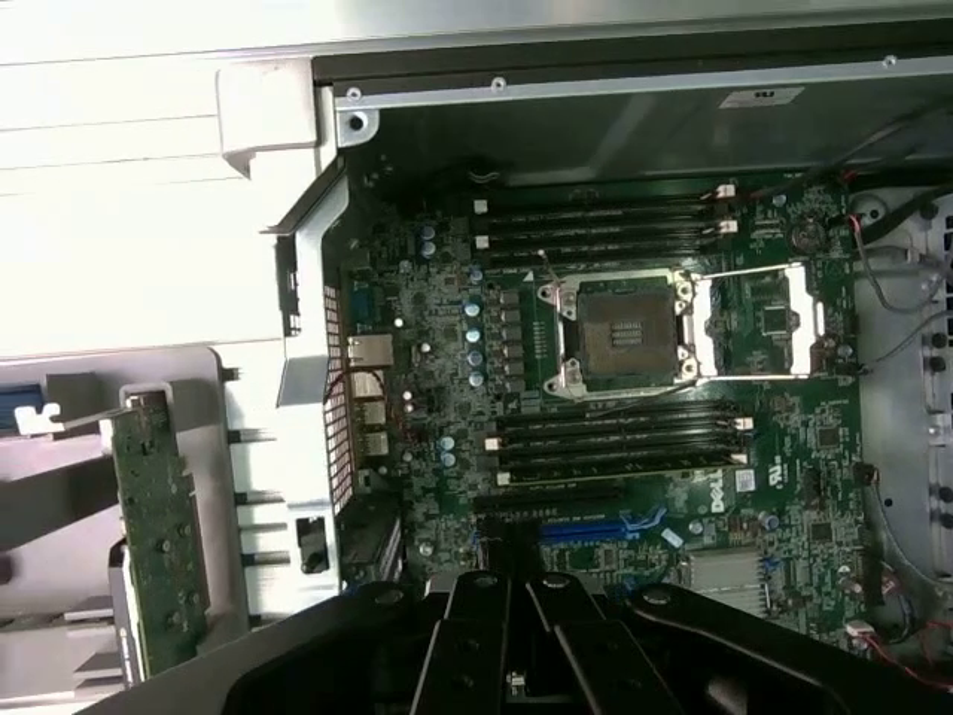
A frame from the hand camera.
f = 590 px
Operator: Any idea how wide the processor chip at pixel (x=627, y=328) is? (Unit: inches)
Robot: 2.3 in
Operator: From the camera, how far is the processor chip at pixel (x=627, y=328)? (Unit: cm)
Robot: 35.2 cm
